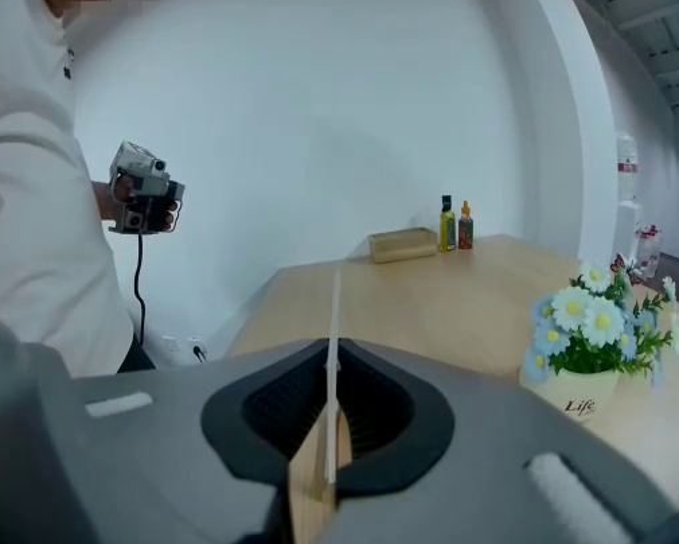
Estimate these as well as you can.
The surface at <308, 373> sits 3.6 inches from the camera.
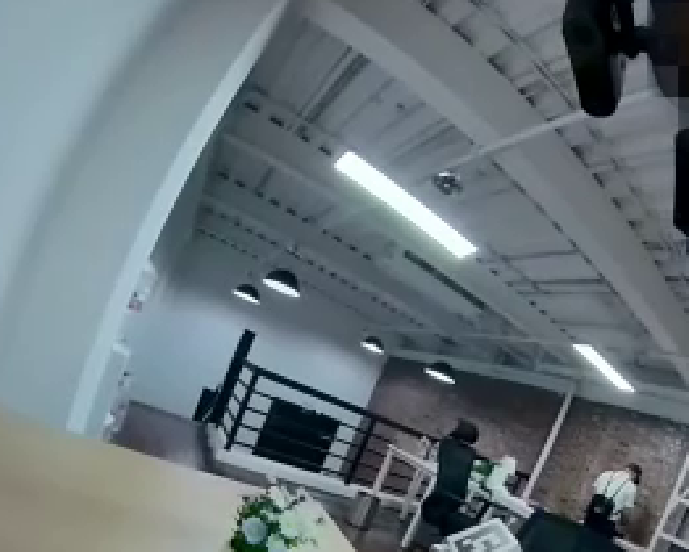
The surface at <458, 492> sits 109.4 inches from the camera.
